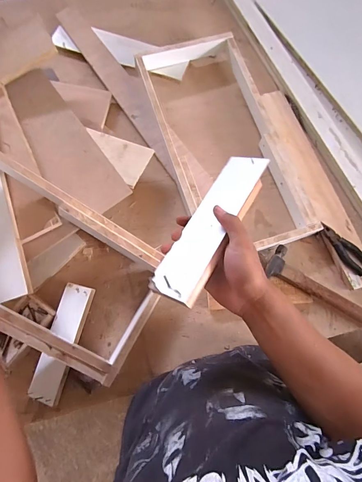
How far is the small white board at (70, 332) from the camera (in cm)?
66.4
